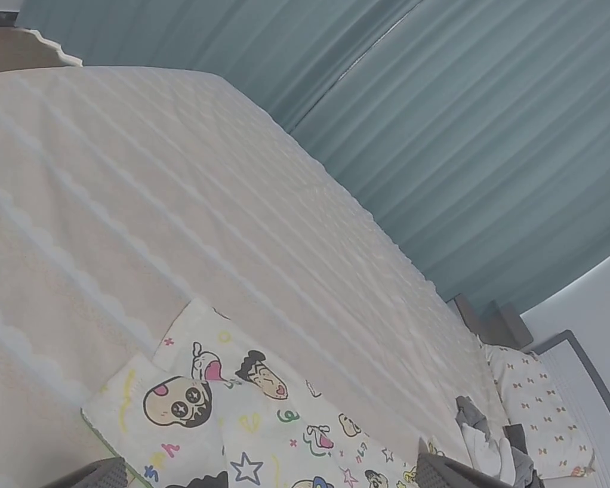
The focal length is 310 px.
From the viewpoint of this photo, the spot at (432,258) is 1592 millimetres away.
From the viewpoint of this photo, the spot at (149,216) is 326 millimetres away.
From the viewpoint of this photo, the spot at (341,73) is 1255 millimetres away.
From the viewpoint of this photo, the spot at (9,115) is 262 millimetres away.
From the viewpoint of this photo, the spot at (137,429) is 158 millimetres away.
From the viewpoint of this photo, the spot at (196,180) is 452 millimetres away.
